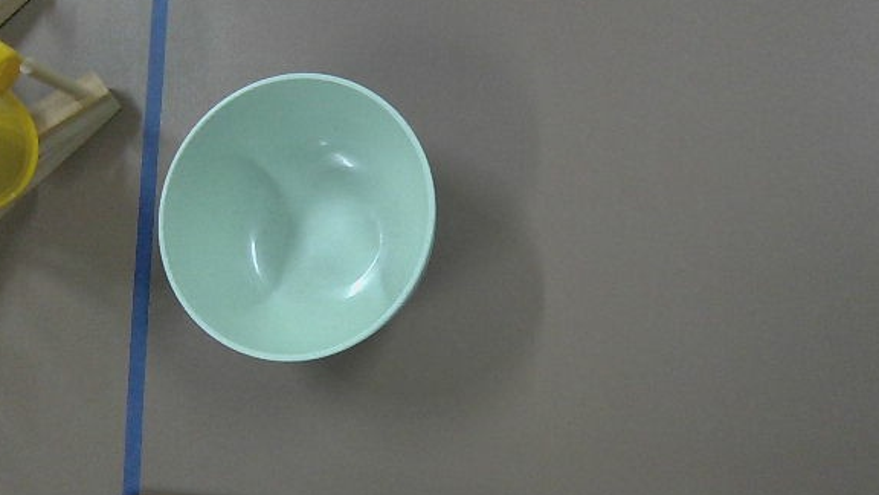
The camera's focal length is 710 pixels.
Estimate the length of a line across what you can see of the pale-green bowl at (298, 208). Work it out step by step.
Real size ≈ 13.4 cm
Edge pixels: (296, 74), (296, 359)
Apparent size = 359 - 74 = 285 px
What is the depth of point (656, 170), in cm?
35.3
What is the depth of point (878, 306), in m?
0.327
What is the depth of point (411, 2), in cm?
38.7
